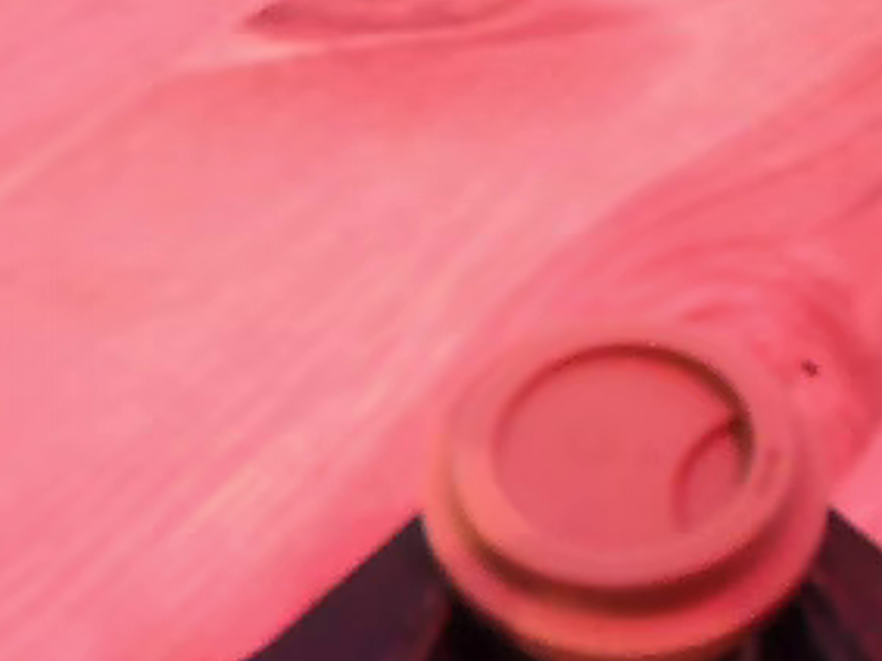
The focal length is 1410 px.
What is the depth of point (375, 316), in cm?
15.1
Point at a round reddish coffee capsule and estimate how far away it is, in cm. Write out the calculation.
Location: (624, 497)
Opposite edges: (493, 364), (755, 626)
Size in the image = √((755 - 493)² + (626 - 364)²) = 371 px
True size ≈ 2.7 cm
Distance = focal length · true size / size in the image = 1410 · 2.7 / 371 = 10.3 cm
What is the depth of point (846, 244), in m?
0.165
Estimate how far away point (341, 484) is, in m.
0.138
